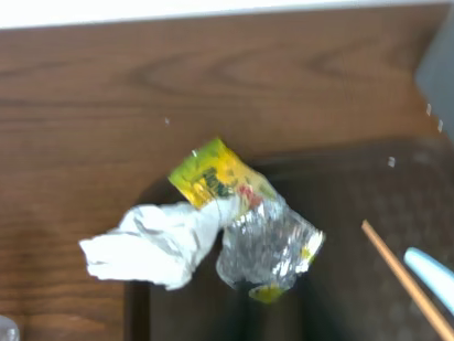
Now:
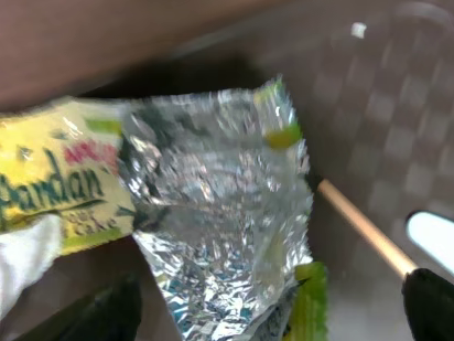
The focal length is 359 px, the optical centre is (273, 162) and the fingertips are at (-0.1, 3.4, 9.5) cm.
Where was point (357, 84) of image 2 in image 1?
[387, 187]
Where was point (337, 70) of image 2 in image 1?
[378, 179]
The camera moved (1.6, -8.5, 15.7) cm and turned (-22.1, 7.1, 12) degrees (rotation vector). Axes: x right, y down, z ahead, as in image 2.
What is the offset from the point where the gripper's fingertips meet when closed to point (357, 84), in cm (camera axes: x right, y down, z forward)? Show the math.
In image 1: (387, 187)
Lens distortion: small
Without the rotation = (387, 187) rotated by (22.1, -7.1, -12) degrees = (333, 26)
Shift in y = 26 − 84 = -58 px
Pixels from centre = 26 − 162 = -136 px
Depth = (focal length × move down − pixels from centre × move ahead) ÷ shift = (359 × (-8.5) − (-136) × 15.7) ÷ (-58) = (-3051.5 − (-2135.2)) ÷ (-58) = -916.3 ÷ (-58) = 15.8 cm
Right of the camera = (x − centre x) × depth ÷ focal length = (357 − 273) × 15.8 ÷ 359 = 3.7 cm
Down from the camera = (y − centre y) × depth ÷ focal length = (84 − 162) × 15.8 ÷ 359 = -3.4 cm
From the fingertips = (right, down, depth) − fingertips = (3.7, -3.4, 15.8) − (-0.1, 3.4, 9.5) = (3.8, -6.8, 6.3) cm
Between the fingers? no
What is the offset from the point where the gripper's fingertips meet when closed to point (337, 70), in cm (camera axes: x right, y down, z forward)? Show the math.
In image 1: (378, 179)
Lens distortion: small
Without the rotation = (378, 179) rotated by (22.1, -7.1, -12) degrees = (323, 19)
Shift in y = 19 − 70 = -51 px
Pixels from centre = 19 − 162 = -143 px
Depth = (focal length × move down − pixels from centre × move ahead) ÷ shift = (359 × (-8.5) − (-143) × 15.7) ÷ (-51) = (-3051.5 − (-2245.1)) ÷ (-51) = -806.4 ÷ (-51) = 15.8 cm
Right of the camera = (x − centre x) × depth ÷ focal length = (337 − 273) × 15.8 ÷ 359 = 2.8 cm
Down from the camera = (y − centre y) × depth ÷ focal length = (70 − 162) × 15.8 ÷ 359 = -4.0 cm
From the fingertips = (right, down, depth) − fingertips = (2.8, -4.0, 15.8) − (-0.1, 3.4, 9.5) = (2.9, -7.4, 6.3) cm
Between the fingers? no
